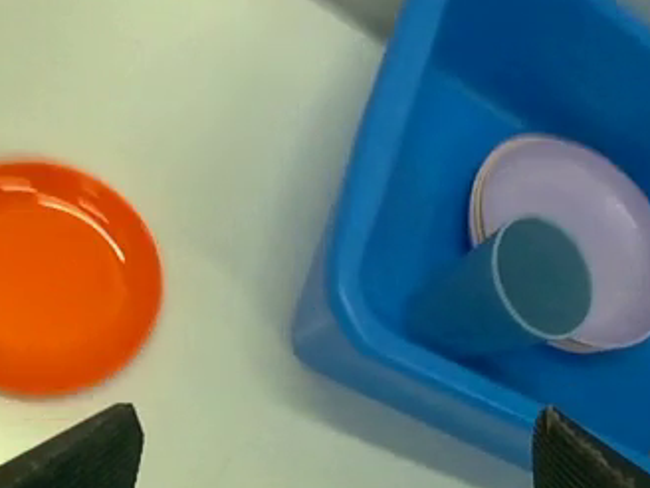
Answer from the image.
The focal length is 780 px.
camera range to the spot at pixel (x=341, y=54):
69.2 cm
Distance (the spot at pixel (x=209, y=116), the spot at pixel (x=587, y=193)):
35.4 cm
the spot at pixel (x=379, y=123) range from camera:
48.8 cm
